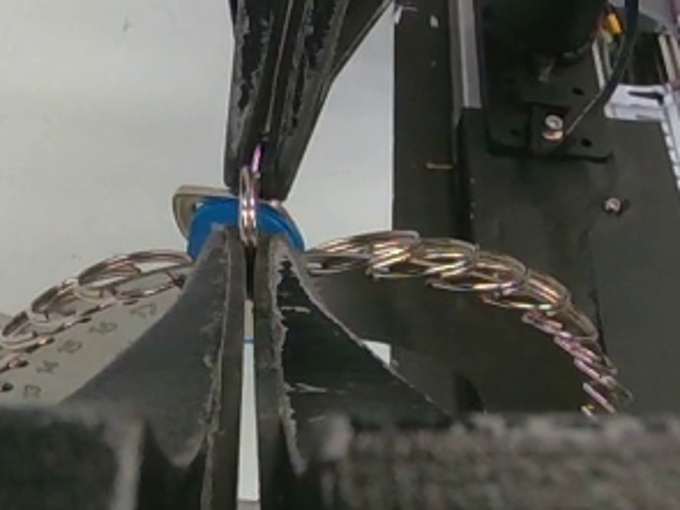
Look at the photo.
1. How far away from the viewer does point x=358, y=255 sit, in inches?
7.0
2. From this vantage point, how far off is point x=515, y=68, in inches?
21.1
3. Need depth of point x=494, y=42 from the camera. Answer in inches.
21.5
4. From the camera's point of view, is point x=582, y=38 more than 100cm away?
Nope
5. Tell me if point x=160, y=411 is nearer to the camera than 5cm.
Nope
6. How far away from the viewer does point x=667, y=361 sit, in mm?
450
